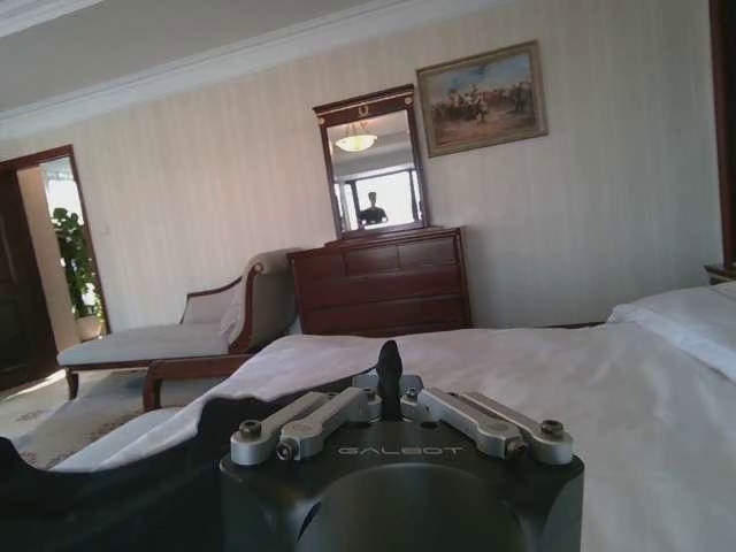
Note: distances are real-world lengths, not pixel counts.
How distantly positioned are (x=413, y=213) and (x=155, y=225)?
7.366 ft

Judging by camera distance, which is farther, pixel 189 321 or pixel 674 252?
pixel 189 321

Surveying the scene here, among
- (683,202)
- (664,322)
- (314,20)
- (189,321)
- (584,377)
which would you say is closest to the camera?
(584,377)

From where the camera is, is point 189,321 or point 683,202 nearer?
point 683,202

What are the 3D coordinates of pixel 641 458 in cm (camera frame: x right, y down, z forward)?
(34.1, 21.9, 54.7)

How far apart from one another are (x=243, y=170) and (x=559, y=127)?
2.342m

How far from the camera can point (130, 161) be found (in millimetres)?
3853

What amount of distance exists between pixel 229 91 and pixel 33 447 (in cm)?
276.2

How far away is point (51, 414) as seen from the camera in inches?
122.88

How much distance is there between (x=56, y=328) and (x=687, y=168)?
5567 mm

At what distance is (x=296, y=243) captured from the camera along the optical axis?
139.88 inches

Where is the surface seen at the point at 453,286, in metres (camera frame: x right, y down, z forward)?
(0.561, 0.044, 2.795)

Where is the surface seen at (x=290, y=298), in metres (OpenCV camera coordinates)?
(-0.541, 0.139, 3.362)

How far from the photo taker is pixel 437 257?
110.12 inches

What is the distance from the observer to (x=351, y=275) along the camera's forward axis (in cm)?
296.2

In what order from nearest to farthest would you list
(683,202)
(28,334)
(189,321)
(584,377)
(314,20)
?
(584,377)
(683,202)
(314,20)
(189,321)
(28,334)

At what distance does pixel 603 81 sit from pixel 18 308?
17.046ft

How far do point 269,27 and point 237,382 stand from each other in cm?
293.3

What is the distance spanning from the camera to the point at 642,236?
2.903 meters

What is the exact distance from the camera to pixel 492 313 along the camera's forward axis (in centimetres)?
322.8

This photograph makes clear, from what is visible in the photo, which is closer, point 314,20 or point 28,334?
point 314,20

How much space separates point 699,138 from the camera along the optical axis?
2740 millimetres

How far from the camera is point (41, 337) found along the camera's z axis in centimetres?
438.9
